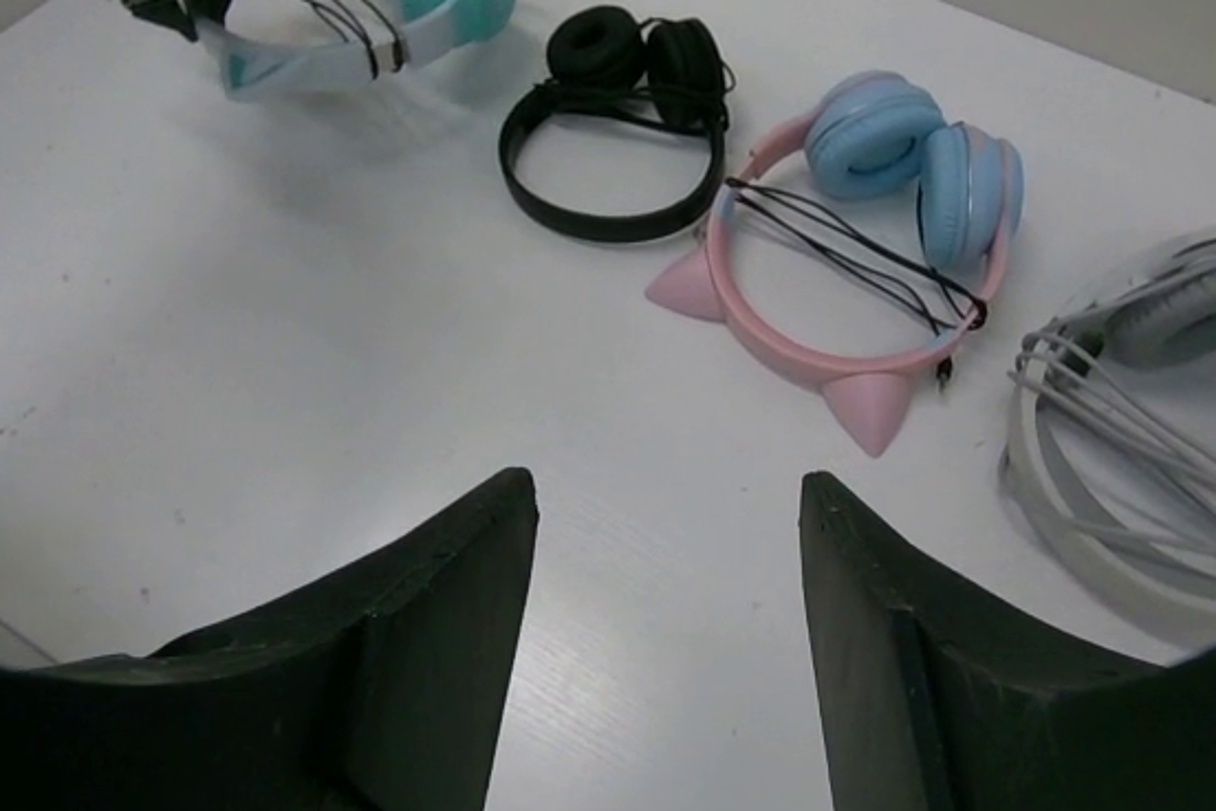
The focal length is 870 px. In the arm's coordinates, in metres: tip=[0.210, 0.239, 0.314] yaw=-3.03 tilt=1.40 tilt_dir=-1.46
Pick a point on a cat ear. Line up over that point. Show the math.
Cat ear: at (686, 292)
Going straight down, the gripper lands at: (688, 742)
Error right in the picture ≈ -0.003 m
Error up in the picture ≈ 0.249 m
Picture right, in the arm's axes = (cos(yaw), sin(yaw)) = (cos(-3.03), sin(-3.03)) = (-0.994, -0.111)
Picture up, in the arm's axes = (-sin(yaw), cos(yaw)) = (0.111, -0.994)
Move = error right × picture right + error up × picture up = -0.003 × (-0.994, -0.111) + 0.249 × (0.111, -0.994) = (0.031, -0.247) m
New position = tip + move = (0.210, 0.239) + (0.031, -0.247) = (0.241, -0.008) m
Distance to move = √(0.031² + (-0.247)²) = 0.249 m
Lined up before moving (within 0.02 m)? 0.249 ≥ 0.02, so no
